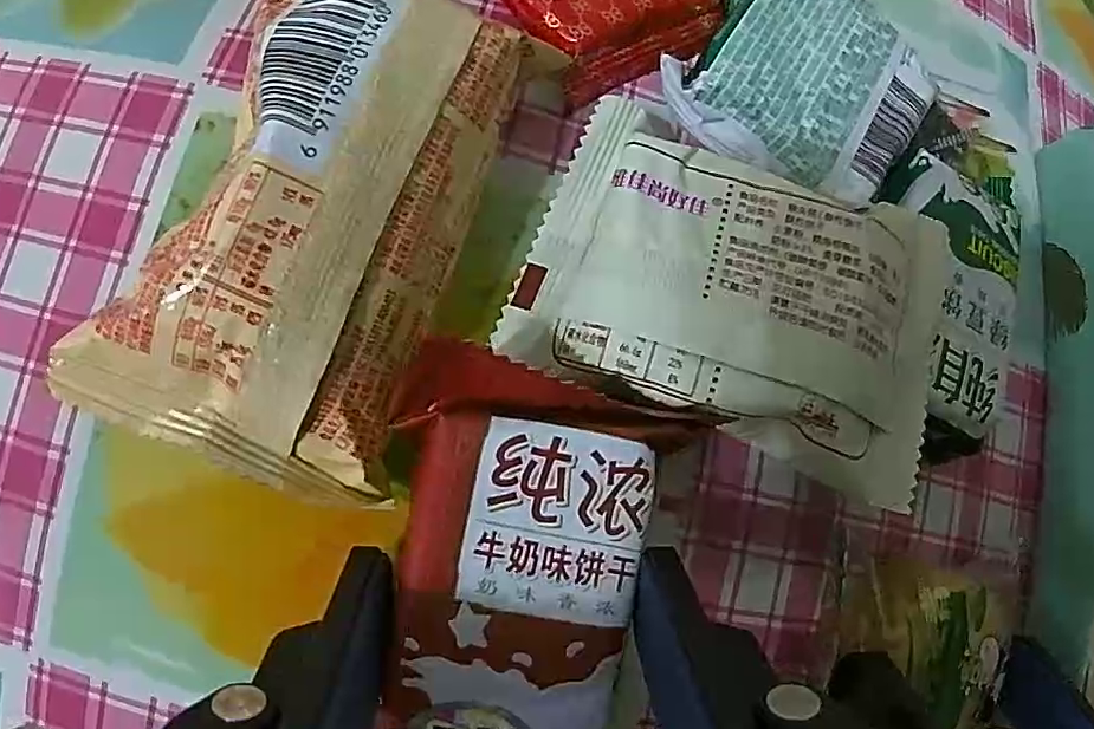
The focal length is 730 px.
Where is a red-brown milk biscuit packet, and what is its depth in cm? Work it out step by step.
Location: (532, 485)
Endpoints: (399, 552), (629, 611)
Apparent size = √((629 − 399)² + (611 − 552)²) = 237 px
True size ≈ 3.8 cm
Depth = focal length × true size ÷ apparent size = 730 × 3.8 ÷ 237 = 11.7 cm
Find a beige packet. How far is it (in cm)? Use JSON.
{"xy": [684, 277], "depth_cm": 13.2}
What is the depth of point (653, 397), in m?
0.129
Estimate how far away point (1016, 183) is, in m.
0.187
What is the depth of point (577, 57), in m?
0.146
